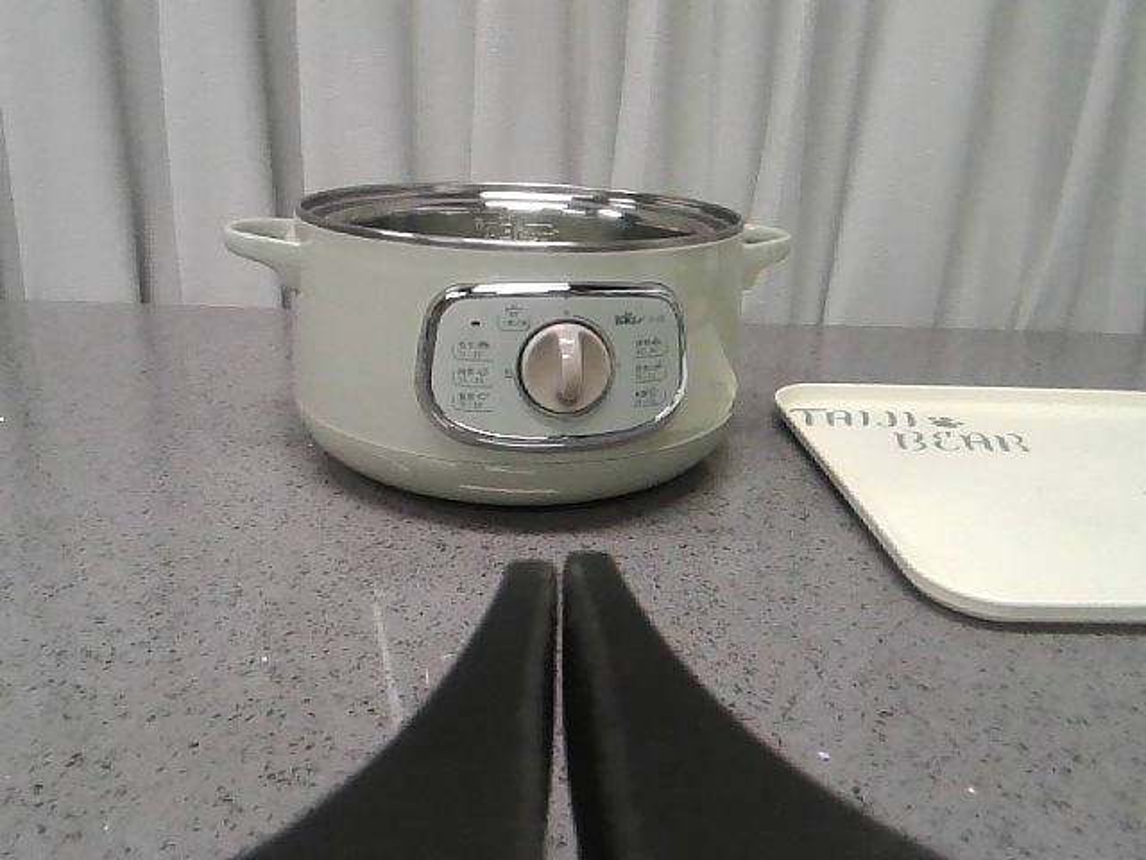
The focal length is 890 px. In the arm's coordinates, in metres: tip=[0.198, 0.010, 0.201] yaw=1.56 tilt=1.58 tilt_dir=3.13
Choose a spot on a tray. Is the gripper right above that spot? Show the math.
Tray: at (1000, 493)
Where the gripper would land: below the picture
Error right in the picture ~ 0.247 m
Error up in the picture ~ 0.310 m
Picture right, in the arm's axes = (cos(yaw), sin(yaw)) = (cos(1.56), sin(1.56)) = (0.011, 1.000)
Picture up, in the arm's axes = (-sin(yaw), cos(yaw)) = (-1.000, 0.011)
Move = error right * picture right + error up * picture up = 0.247 * (0.011, 1.000) + 0.310 * (-1.000, 0.011) = (-0.307, 0.250) m
Target = tip + move = (0.198, 0.010) + (-0.307, 0.250) = (-0.109, 0.260) m
Length of the move = sqrt((-0.307)**2 + 0.250**2) = 0.396 m
Lined up (within 0.02 m)? 0.396 >= 0.02, so no
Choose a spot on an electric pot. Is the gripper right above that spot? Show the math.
Electric pot: at (511, 344)
Where the gripper would land: below the picture
Error right in the picture ~ -0.010 m
Error up in the picture ~ 0.255 m
Picture right, in the arm's axes = (cos(yaw), sin(yaw)) = (cos(1.56), sin(1.56)) = (0.011, 1.000)
Picture up, in the arm's axes = (-sin(yaw), cos(yaw)) = (-1.000, 0.011)
Move = error right * picture right + error up * picture up = -0.010 * (0.011, 1.000) + 0.255 * (-1.000, 0.011) = (-0.255, -0.007) m
Target = tip + move = (0.198, 0.010) + (-0.255, -0.007) = (-0.057, 0.003) m
Length of the move = sqrt((-0.255)**2 + (-0.007)**2) = 0.255 m
Lined up (within 0.02 m)? 0.255 >= 0.02, so no
